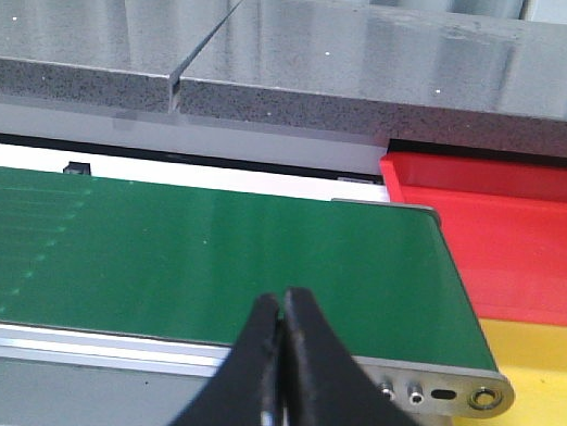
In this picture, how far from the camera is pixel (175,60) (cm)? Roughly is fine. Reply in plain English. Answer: It's roughly 55 centimetres from the lens.
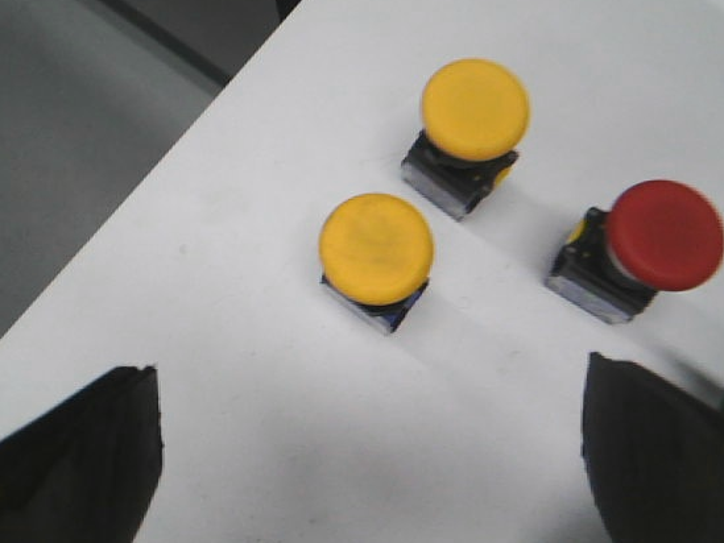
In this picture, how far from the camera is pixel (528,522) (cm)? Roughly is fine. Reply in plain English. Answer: It's roughly 26 centimetres from the lens.
